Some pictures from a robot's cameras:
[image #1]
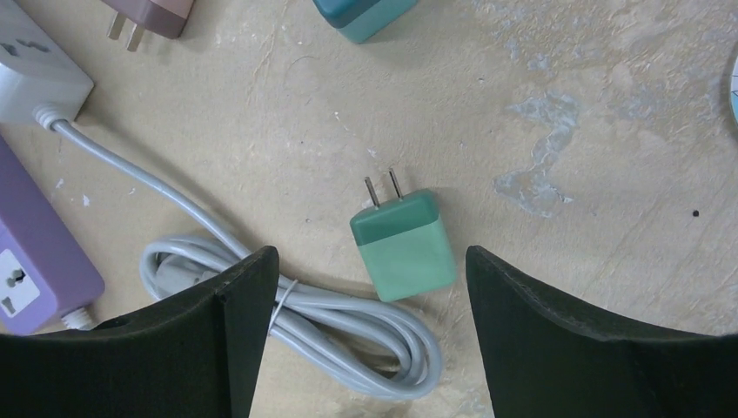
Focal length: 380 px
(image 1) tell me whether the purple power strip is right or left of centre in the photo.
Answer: left
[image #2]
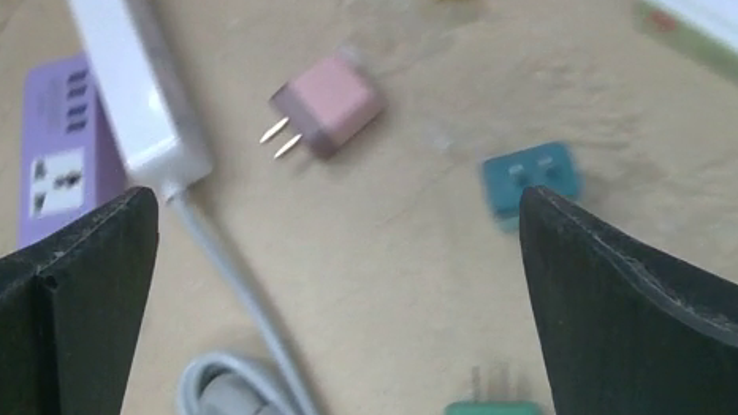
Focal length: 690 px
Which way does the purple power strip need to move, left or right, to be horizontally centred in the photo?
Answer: right
